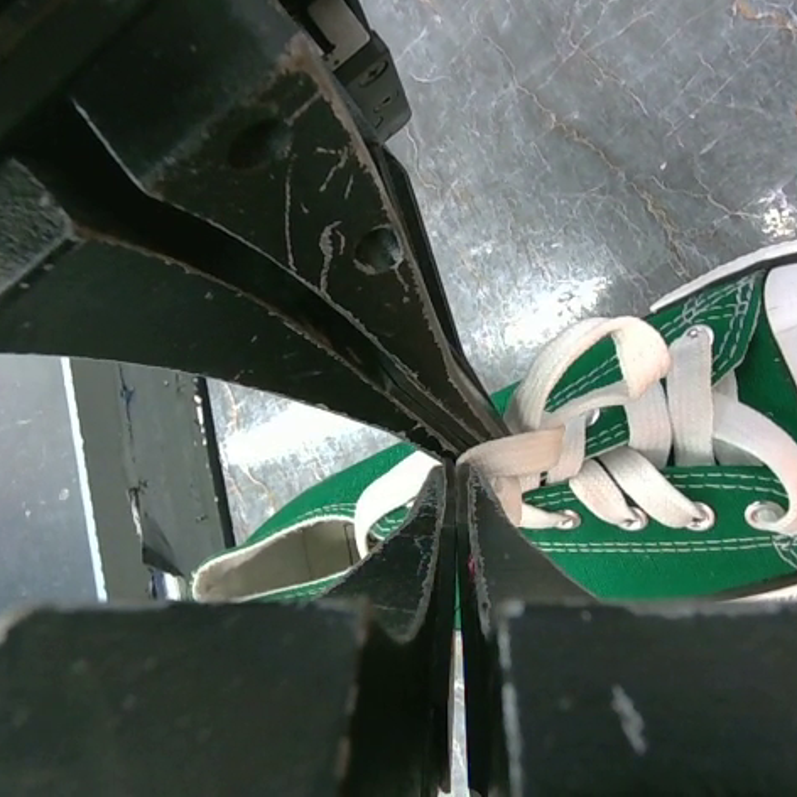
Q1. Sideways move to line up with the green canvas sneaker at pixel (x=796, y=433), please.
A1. About 8.1 cm to the right, I think.

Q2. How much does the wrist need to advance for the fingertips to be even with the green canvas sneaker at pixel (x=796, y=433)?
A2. 1.4 cm or so.

